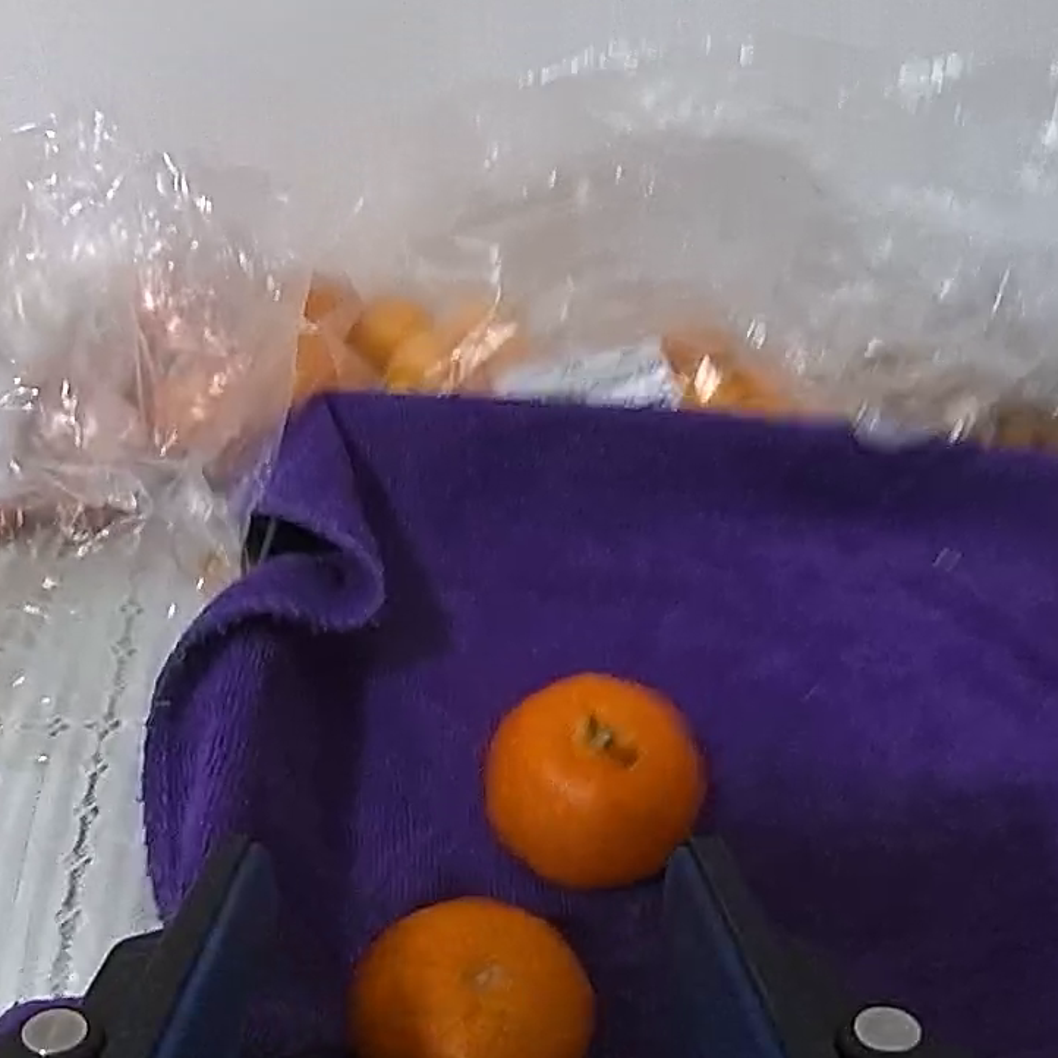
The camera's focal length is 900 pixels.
Would you mind estimating how wide the large orange located at (594, 771) is?
about 0.042 m
farther from camera: the large orange located at (594, 771) or the purple towel?
the purple towel
Can you measure the purple towel located at (910, 651) to the large orange located at (594, 771)?
about 0.129 m
